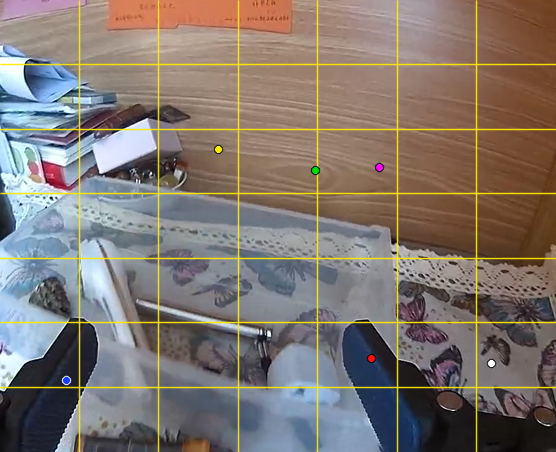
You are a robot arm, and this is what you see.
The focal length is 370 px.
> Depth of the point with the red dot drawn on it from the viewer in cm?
9.4 centimetres.
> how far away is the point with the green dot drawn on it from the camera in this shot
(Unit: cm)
39.9 centimetres.
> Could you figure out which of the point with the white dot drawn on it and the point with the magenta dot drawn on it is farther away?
The point with the magenta dot drawn on it.
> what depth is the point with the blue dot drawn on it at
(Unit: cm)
7.5 centimetres.
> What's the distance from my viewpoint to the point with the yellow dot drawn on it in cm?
40.4 centimetres.
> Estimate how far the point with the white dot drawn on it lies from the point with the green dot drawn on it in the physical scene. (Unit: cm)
26.3 centimetres.
